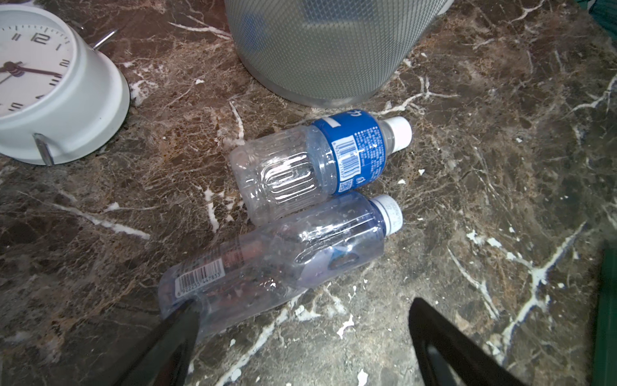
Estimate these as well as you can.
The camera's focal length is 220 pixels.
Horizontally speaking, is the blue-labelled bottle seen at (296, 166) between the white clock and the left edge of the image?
no
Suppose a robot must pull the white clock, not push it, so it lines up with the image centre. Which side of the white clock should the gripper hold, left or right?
right
